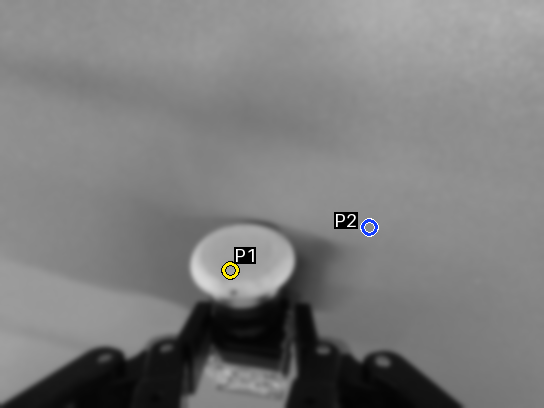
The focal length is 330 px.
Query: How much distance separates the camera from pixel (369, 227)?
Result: 13.6 centimeters.
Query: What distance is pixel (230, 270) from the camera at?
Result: 12.0 centimeters.
